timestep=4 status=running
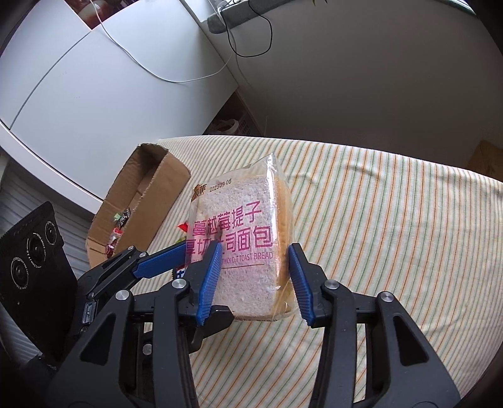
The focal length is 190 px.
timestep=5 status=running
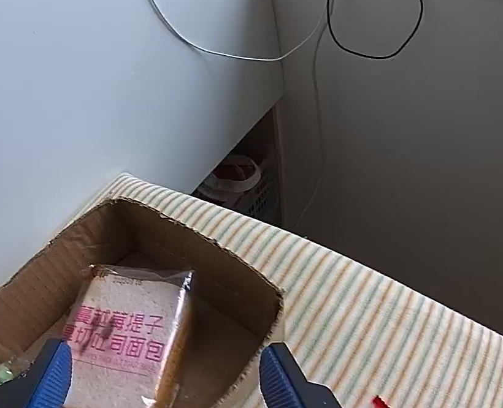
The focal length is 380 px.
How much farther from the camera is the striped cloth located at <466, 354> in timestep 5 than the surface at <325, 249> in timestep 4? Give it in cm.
4.7 centimetres
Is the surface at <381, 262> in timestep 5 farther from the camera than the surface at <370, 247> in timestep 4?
Yep
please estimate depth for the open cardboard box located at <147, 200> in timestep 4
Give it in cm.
25.8 centimetres
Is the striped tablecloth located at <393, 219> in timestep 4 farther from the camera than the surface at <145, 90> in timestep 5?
Nope
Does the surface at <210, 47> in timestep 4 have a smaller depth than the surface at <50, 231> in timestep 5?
Nope
